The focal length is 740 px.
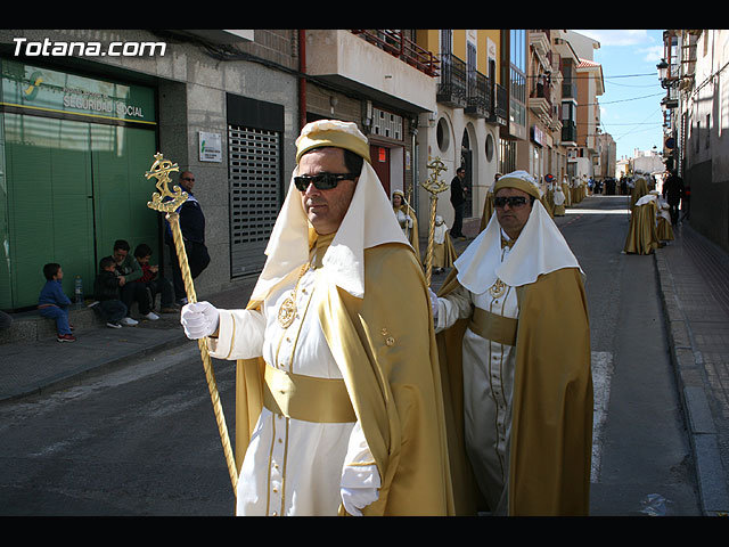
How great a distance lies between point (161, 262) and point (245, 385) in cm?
910

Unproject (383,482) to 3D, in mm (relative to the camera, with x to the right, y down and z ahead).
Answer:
(61, 681, 2410)

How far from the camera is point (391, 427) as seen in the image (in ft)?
7.89

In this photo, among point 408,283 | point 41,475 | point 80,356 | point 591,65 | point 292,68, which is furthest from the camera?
point 591,65

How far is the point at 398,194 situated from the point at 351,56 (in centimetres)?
395

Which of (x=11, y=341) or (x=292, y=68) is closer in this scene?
(x=11, y=341)

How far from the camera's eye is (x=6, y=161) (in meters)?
8.83

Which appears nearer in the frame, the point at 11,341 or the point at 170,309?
the point at 11,341

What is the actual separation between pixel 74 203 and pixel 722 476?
8.38 meters

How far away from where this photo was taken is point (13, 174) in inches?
352

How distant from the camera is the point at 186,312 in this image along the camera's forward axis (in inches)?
111

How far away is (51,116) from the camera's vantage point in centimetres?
946

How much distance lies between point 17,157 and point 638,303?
29.6ft

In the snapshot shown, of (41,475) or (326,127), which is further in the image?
(41,475)

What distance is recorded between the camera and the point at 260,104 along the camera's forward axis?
1318 cm

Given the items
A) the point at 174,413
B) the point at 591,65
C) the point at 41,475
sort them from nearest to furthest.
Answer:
the point at 41,475 → the point at 174,413 → the point at 591,65

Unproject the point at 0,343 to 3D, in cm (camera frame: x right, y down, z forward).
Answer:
(-398, 77, 809)

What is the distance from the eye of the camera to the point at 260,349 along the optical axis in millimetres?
2863

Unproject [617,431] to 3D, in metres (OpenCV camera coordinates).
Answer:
(1.97, 1.23, 5.75)

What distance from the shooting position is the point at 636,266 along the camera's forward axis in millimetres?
15828

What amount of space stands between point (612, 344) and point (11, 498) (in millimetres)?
6685

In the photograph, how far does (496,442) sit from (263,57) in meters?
10.8

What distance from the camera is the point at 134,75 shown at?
34.6 ft
